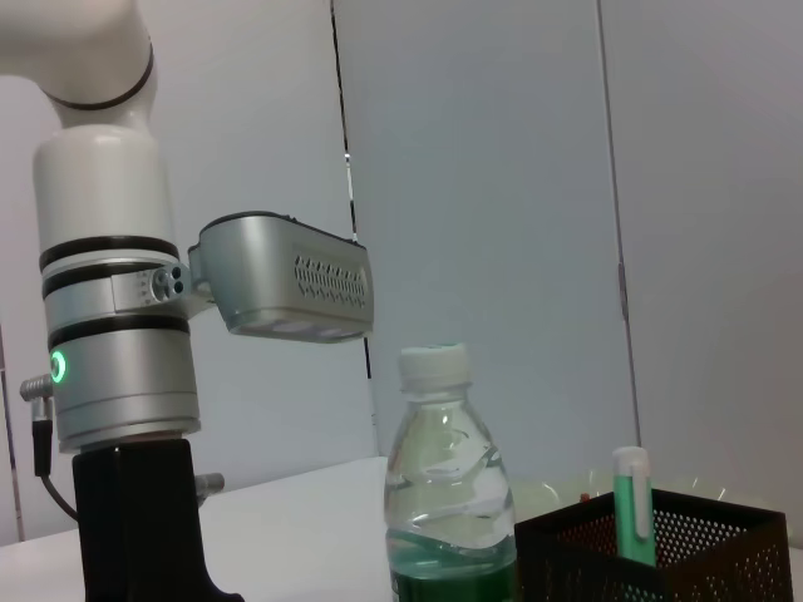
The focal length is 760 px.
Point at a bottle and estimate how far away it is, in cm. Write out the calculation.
Pixel: (439, 501)
Edges: (386, 478), (505, 472)
Apparent size = √((505 − 386)² + (478 − 472)²) = 119 px
Physical size ≈ 5.4 cm
Distance = focal length × physical size ÷ apparent size = 760 × 5.4 ÷ 119 = 34.5 cm
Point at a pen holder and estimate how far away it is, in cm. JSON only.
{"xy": [659, 552], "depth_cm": 32.6}
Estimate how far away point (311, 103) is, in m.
0.941
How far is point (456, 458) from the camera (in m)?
0.330
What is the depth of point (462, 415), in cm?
34.0
